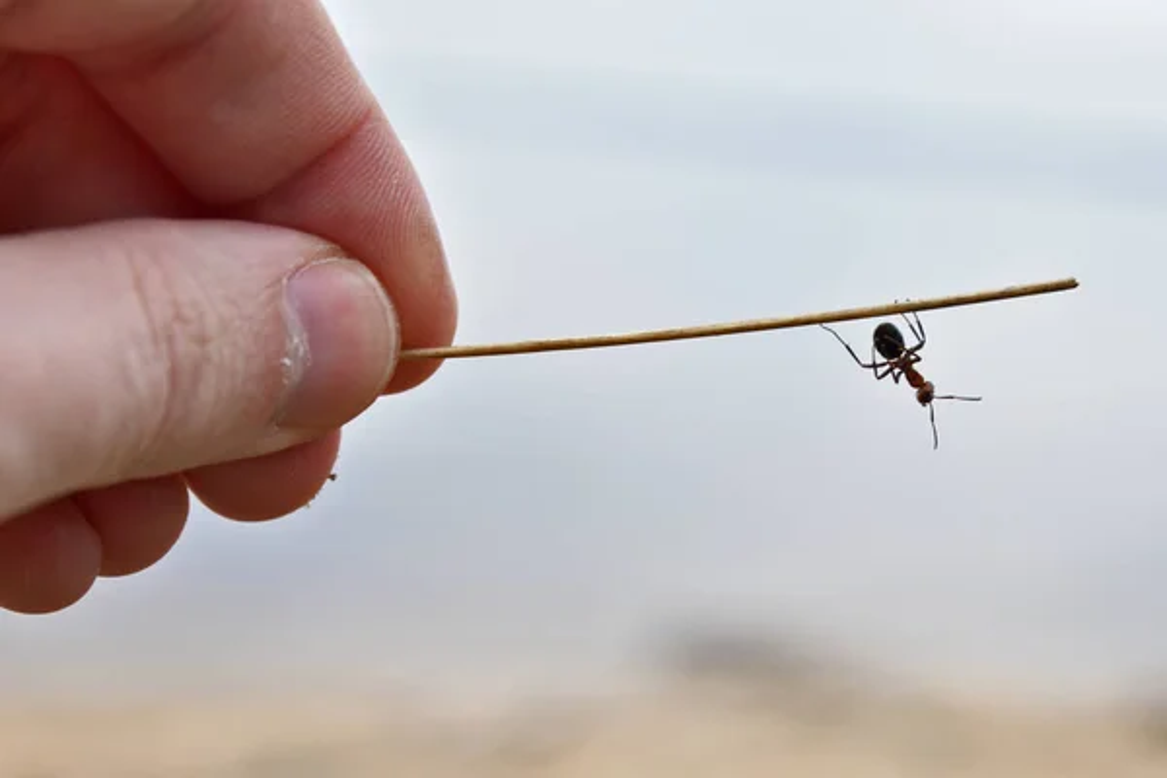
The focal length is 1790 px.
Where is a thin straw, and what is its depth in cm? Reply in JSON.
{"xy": [740, 325], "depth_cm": 15.1}
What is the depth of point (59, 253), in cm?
14.4
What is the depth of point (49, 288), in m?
0.140
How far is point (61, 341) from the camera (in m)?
0.138
